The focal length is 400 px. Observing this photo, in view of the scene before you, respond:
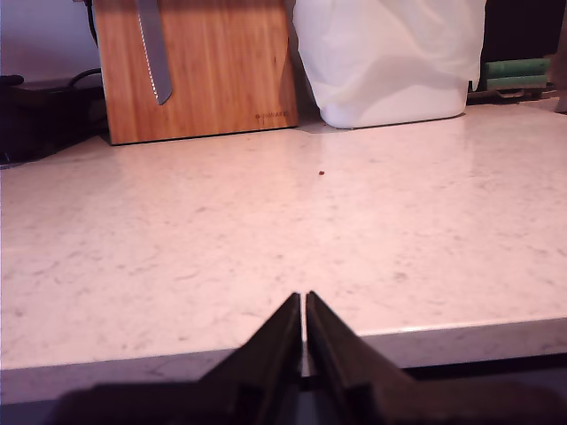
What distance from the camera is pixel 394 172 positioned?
1.104 ft

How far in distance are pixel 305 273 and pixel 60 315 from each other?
0.365 feet

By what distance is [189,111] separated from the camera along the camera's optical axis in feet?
1.878

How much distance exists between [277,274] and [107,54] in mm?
483

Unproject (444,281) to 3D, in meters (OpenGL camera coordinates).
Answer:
(0.065, -0.026, -0.173)

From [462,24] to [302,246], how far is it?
0.408 metres

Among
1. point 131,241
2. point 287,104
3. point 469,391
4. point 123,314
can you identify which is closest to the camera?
point 469,391

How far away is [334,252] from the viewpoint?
8.28 inches

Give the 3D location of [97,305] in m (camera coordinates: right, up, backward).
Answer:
(-0.090, -0.039, -0.185)

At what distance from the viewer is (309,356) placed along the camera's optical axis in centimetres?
11.8

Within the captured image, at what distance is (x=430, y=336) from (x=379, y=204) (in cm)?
13.4

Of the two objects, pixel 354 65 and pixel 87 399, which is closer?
pixel 87 399

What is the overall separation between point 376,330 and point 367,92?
43.1 centimetres

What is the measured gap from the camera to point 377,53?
0.495 m

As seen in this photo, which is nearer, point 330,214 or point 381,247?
point 381,247

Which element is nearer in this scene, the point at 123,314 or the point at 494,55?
the point at 123,314

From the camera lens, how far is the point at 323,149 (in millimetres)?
448

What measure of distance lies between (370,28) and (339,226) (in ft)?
1.124

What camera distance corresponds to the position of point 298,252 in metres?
0.214

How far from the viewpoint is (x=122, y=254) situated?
0.770ft

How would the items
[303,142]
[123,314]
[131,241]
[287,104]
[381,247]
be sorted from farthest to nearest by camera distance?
1. [287,104]
2. [303,142]
3. [131,241]
4. [381,247]
5. [123,314]

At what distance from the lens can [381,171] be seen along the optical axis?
0.343 meters

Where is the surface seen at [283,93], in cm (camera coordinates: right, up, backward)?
(-1.4, 18.7, -58.8)
